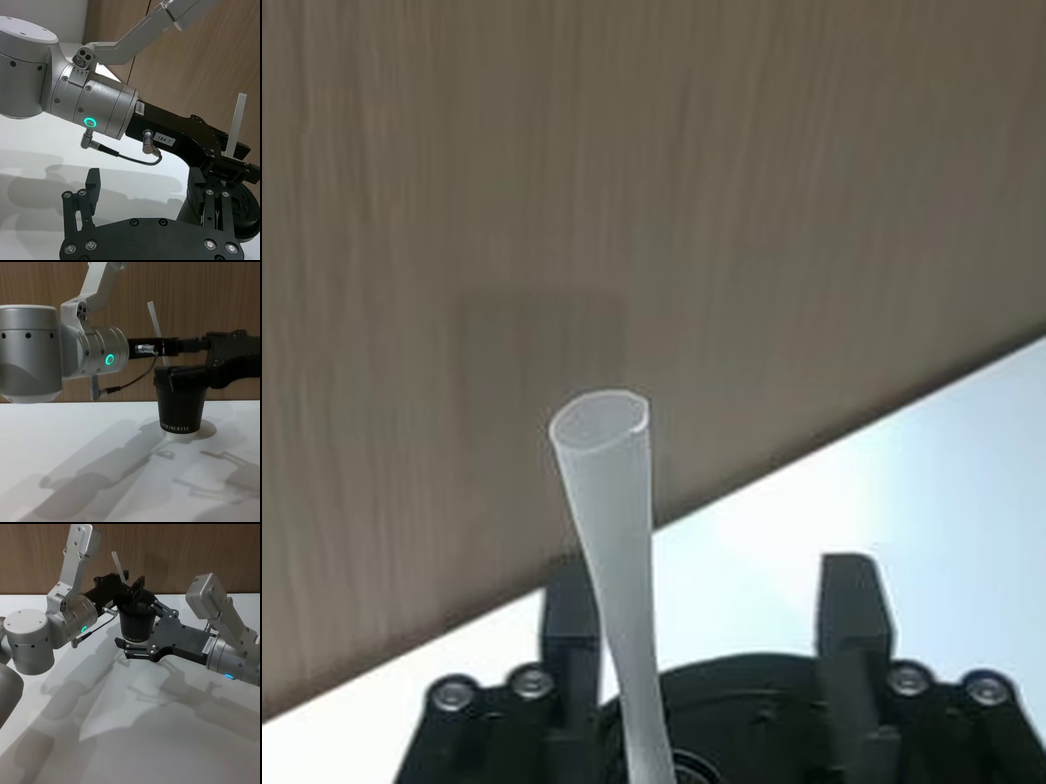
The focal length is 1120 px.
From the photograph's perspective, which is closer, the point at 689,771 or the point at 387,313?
the point at 689,771

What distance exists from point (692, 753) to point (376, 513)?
5.80 inches

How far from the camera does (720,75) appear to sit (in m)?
0.309

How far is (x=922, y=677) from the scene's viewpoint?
164 mm

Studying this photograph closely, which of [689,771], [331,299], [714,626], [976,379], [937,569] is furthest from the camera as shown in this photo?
[976,379]

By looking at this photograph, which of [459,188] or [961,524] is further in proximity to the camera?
[961,524]

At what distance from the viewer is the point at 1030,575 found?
0.405 meters

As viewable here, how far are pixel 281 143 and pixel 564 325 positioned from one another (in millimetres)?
107

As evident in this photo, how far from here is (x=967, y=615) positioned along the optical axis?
1.260ft

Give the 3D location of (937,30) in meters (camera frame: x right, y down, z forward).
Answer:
(0.093, -0.119, 0.363)

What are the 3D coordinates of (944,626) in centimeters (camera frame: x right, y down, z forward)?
(9.8, 7.9, 37.7)

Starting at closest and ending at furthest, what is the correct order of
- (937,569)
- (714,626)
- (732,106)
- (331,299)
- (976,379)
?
(331,299) → (732,106) → (714,626) → (937,569) → (976,379)

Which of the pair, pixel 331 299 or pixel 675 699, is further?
pixel 331 299

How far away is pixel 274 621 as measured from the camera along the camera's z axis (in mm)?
310

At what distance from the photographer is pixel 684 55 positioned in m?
0.296

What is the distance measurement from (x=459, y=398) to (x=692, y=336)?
3.48 inches

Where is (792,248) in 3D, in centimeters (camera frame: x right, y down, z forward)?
(4.6, -4.8, 37.5)

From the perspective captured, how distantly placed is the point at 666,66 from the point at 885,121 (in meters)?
0.107

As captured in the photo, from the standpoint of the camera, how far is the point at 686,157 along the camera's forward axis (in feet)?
1.042

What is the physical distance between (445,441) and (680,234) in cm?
9.2

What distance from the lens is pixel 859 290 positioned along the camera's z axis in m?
0.418

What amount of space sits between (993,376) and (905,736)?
37.8cm

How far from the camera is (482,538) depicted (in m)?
0.350
